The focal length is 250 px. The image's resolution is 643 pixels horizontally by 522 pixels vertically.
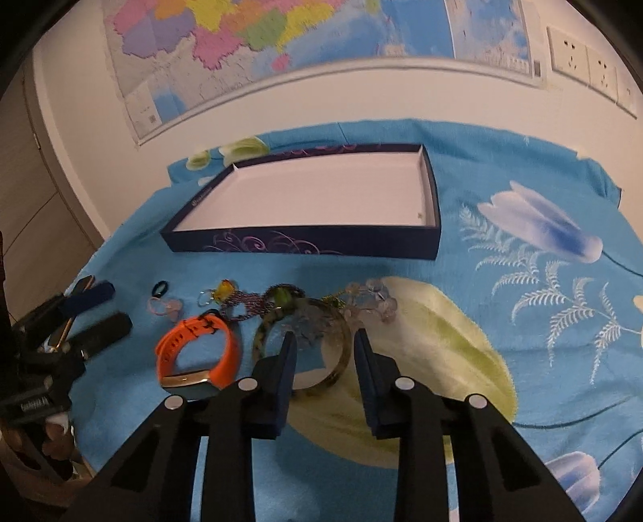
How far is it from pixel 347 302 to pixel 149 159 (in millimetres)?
733

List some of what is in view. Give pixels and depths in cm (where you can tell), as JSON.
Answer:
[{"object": "orange watch band", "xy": [197, 353]}, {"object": "mottled bangle", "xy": [302, 350]}, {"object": "dark blue tray", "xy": [306, 241], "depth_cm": 19.8}]

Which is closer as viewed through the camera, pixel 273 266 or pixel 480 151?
pixel 273 266

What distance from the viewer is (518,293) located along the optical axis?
0.14 meters

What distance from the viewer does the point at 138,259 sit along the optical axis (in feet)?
0.93

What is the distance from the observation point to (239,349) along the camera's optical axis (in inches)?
6.25

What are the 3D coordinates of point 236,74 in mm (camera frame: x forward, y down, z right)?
(319, -378, -160)

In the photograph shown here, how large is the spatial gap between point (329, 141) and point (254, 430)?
410mm

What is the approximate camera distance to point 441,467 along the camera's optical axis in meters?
0.04

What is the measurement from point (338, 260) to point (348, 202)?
86 millimetres

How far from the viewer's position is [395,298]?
0.528 ft

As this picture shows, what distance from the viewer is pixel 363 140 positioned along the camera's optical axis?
0.35 meters

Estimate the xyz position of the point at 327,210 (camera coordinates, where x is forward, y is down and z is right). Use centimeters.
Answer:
(24.7, -6.9, 0.4)

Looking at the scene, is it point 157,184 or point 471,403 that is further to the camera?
point 157,184

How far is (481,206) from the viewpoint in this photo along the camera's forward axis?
208 millimetres

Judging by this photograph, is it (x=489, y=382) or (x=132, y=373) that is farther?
(x=132, y=373)

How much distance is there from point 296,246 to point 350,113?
0.29 m

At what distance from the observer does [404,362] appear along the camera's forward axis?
13.0 cm
